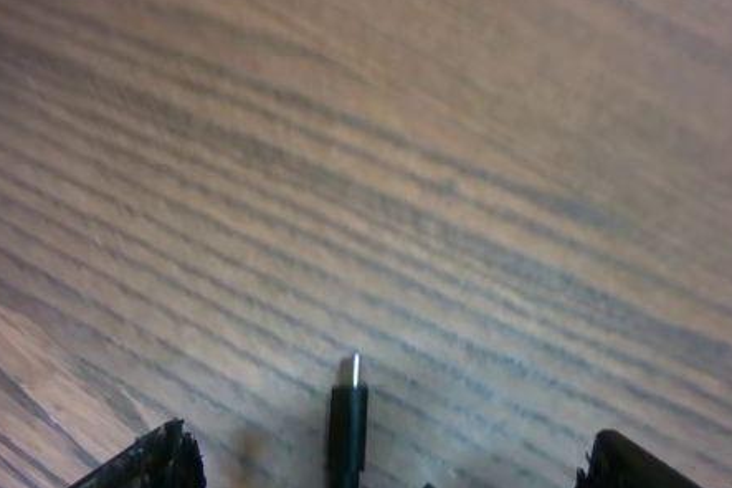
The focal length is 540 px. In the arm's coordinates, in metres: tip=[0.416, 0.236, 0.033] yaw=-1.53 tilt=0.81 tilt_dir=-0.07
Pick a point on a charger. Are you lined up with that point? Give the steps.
Charger: pixel (351, 444)
Going straight down, the gripper lands at: (379, 460)
Error right in the picture ≈ -0.007 m
Error up in the picture ≈ 0.004 m
Picture right, in the arm's axes = (cos(yaw), sin(yaw)) = (cos(-1.53), sin(-1.53)) = (0.041, -0.999)
Picture up, in the arm's axes = (-sin(yaw), cos(yaw)) = (0.999, 0.041)
Move = error right × picture right + error up × picture up = -0.007 × (0.041, -0.999) + 0.004 × (0.999, 0.041) = (0.004, 0.007) m
Target = tip + move = (0.416, 0.236) + (0.004, 0.007) = (0.420, 0.243) m
Distance to move = √(0.004² + 0.007²) = 0.008 m
Lined up (within 0.02 m)? 0.008 < 0.02, so yes
